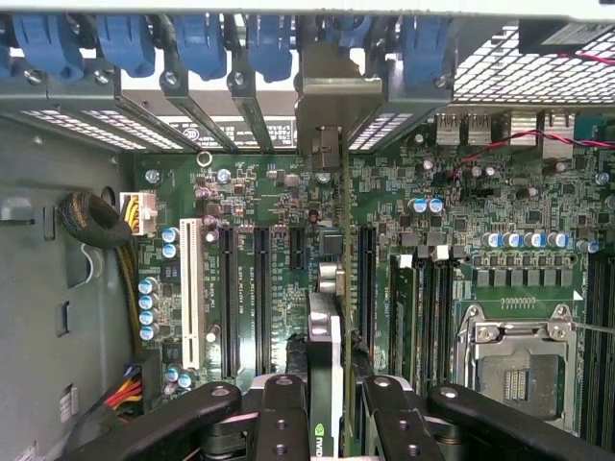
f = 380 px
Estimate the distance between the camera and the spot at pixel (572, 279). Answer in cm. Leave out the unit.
23.2
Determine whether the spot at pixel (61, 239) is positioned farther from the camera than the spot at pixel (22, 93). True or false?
true
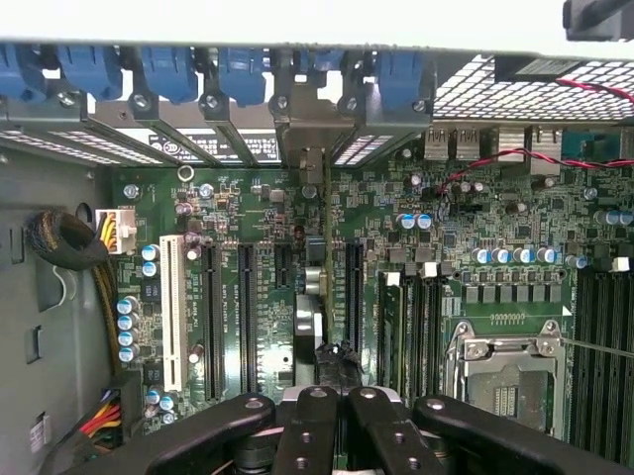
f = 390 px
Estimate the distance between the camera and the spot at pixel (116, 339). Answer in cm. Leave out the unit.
22.1
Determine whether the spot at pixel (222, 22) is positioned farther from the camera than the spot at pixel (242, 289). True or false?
false
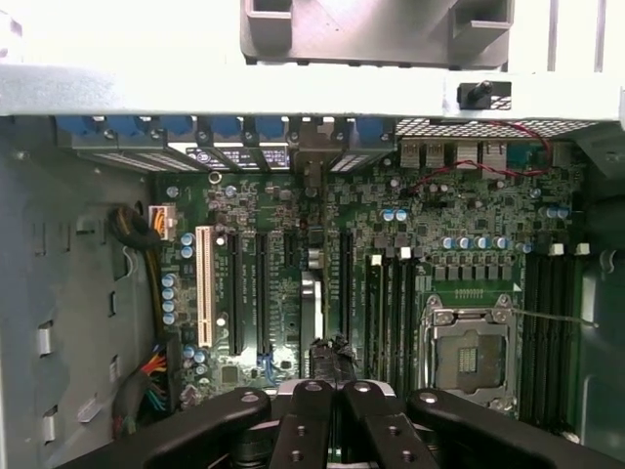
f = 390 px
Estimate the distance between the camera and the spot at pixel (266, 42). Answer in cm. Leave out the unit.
28.6
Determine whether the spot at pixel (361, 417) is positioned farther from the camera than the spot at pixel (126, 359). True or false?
false
